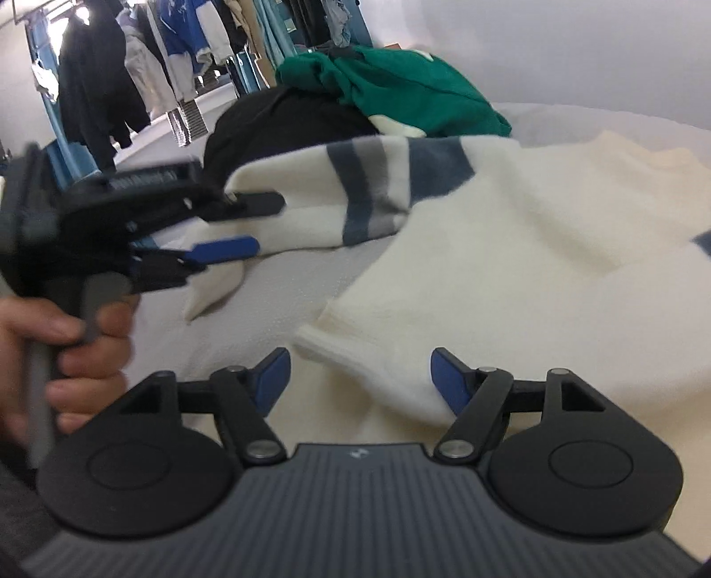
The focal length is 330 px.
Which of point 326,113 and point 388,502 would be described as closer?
point 388,502

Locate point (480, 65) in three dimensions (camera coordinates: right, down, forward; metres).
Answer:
(0.621, -1.143, 1.434)

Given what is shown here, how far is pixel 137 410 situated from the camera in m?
0.068

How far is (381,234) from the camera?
0.346 metres

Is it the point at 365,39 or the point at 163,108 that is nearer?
the point at 163,108

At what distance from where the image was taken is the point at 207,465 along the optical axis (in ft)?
0.161

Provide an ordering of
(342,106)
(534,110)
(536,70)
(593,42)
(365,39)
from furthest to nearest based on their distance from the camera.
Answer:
(365,39) → (536,70) → (593,42) → (534,110) → (342,106)

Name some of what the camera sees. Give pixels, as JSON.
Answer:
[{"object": "cream sweater", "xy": [511, 249]}]

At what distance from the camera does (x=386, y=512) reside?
0.140ft

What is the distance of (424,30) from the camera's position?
1.502 metres

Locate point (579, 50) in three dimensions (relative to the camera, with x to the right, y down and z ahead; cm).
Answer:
(97.2, -103.5, 98.9)

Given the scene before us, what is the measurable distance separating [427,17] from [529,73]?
67.4 cm

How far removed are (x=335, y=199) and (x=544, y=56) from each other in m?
1.550

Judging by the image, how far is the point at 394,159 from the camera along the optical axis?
0.318m

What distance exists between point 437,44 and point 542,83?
2.151ft

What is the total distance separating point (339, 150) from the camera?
30.8 cm

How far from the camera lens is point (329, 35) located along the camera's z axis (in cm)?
132.4

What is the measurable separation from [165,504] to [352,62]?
48.3 centimetres
